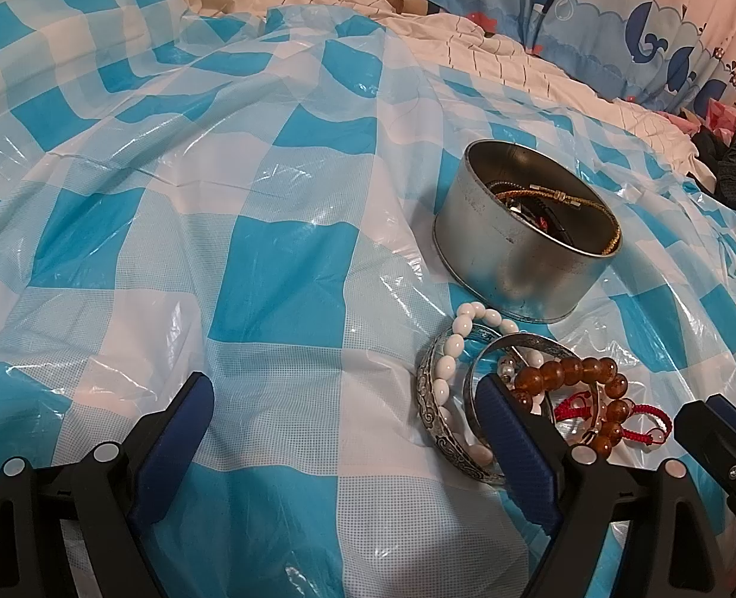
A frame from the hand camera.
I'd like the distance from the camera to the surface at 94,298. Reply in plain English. I'd estimate 11.6 centimetres.
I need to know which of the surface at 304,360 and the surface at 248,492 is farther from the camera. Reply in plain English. That would be the surface at 304,360.
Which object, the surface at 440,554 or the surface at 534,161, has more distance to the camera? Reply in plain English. That would be the surface at 534,161.
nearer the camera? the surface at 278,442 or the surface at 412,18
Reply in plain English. The surface at 278,442 is closer.
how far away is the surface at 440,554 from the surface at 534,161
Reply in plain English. I get 21.0 centimetres.
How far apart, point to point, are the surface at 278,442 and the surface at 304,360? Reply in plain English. Around 3.1 centimetres, point to point.
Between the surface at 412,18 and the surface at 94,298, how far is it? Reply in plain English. It's about 90.8 centimetres.
